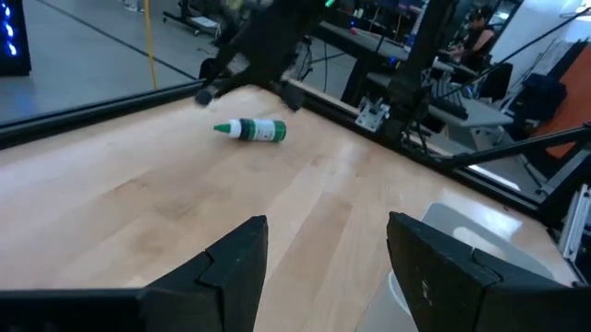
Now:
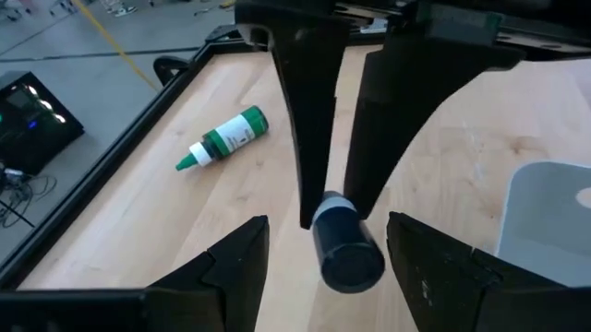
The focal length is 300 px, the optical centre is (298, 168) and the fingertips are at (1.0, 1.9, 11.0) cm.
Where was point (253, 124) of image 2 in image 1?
[277, 131]
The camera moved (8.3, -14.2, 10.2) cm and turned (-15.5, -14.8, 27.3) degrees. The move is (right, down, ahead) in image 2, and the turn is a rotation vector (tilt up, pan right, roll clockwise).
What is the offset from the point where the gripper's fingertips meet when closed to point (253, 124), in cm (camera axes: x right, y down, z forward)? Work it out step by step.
Match in image 1: (277, 131)
Lens distortion: small
Corrected for the turn = (277, 131) rotated by (15.5, 14.8, -27.3) degrees = (318, 42)
Parallax in y = 42 - 124 = -82 px
Pixels from centre = 42 - 168 = -126 px
Depth = (focal length · move down - pixels from centre · move ahead) / parallax = (300 · (-14.2) - (-126) · 10.2) / (-82) = (-4260 - (-1285.2)) / (-82) = -2974.8 / (-82) = 36.3 cm
Right of the camera = (x - centre x) · depth / focal length = (253 - 298) · 36.3 / 300 = -5.4 cm
Down from the camera = (y - centre y) · depth / focal length = (124 - 168) · 36.3 / 300 = -5.3 cm
Offset = (right, down, depth) - fingertips = (-5.4, -5.3, 36.3) - (1.0, 1.9, 11.0) = (-6.4, -7.2, 25.3) cm
Is that point where the fingertips would close? no
